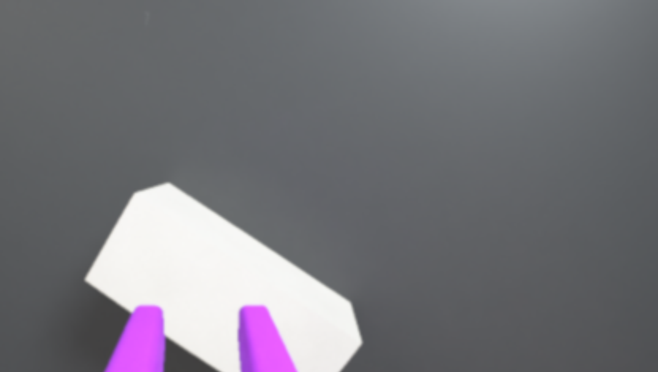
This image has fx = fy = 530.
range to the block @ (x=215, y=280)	14.1 cm
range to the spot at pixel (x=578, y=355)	19.1 cm
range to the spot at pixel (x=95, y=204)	17.6 cm
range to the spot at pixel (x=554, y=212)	18.5 cm
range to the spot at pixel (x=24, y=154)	17.2 cm
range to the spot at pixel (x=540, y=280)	18.7 cm
